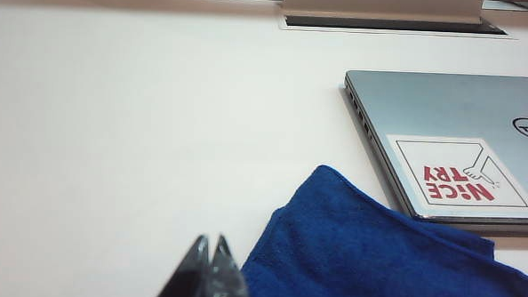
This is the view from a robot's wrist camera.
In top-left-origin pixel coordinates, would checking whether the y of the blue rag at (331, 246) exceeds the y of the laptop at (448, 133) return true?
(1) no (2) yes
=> 2
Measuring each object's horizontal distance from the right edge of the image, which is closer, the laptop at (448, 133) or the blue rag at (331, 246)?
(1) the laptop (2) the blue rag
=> 1
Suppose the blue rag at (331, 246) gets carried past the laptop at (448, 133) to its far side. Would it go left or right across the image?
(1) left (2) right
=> 2
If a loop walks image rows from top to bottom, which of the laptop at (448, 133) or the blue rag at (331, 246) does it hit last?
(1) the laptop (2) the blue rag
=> 2
